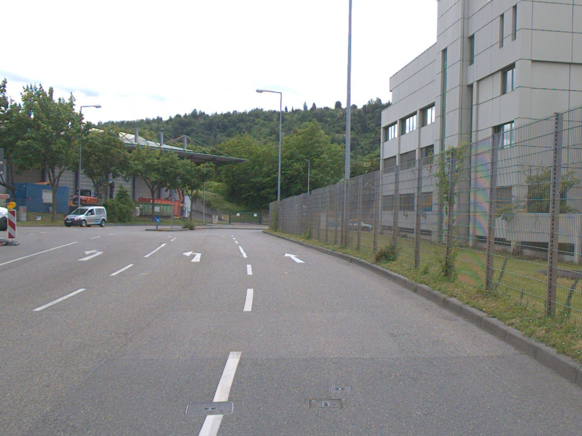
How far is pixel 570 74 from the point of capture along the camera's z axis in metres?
42.9

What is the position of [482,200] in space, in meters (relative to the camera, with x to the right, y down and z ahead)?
(3.25, -0.28, 11.59)

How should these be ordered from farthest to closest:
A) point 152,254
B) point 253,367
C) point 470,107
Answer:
point 470,107
point 152,254
point 253,367

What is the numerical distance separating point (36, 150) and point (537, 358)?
203 feet

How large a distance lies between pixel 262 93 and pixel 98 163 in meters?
28.2

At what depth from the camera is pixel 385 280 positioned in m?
15.7

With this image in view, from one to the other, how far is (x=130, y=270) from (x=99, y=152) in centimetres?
5900

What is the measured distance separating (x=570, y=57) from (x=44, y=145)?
45.1 meters

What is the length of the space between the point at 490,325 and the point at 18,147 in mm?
60291

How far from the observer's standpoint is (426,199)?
15370mm

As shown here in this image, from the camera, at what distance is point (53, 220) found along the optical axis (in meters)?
76.9

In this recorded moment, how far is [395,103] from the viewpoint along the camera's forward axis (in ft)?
244

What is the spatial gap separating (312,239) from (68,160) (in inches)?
1626

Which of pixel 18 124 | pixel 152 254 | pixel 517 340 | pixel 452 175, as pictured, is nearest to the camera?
pixel 517 340

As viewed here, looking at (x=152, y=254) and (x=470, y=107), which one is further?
(x=470, y=107)

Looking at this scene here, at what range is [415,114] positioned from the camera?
66743 mm

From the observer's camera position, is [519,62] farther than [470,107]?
No

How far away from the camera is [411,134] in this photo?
68.0 meters

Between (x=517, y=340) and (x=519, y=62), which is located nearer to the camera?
(x=517, y=340)

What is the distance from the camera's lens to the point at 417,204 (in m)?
16.3

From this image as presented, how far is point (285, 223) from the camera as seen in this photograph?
50.9 metres

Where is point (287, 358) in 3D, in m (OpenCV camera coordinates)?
(-0.03, 1.42, 7.36)

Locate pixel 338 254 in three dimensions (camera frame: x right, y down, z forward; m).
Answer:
(1.65, 1.21, 23.95)
